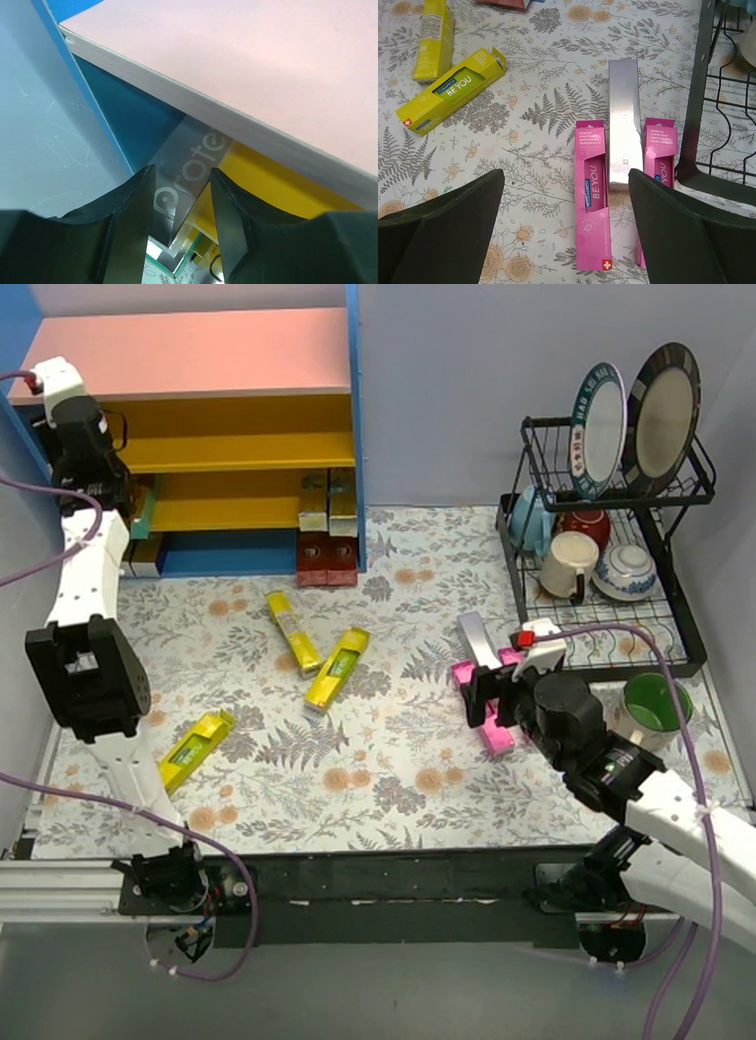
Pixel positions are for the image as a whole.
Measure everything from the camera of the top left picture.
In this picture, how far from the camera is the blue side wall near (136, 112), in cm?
15.4 centimetres.
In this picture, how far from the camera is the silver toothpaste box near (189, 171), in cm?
14.8 centimetres.
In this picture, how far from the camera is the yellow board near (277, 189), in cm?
17.9 centimetres.
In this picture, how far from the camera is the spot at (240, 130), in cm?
6.1 centimetres.
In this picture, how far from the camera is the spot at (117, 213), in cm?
7.6 centimetres.
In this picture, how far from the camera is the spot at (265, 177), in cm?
18.5 centimetres.
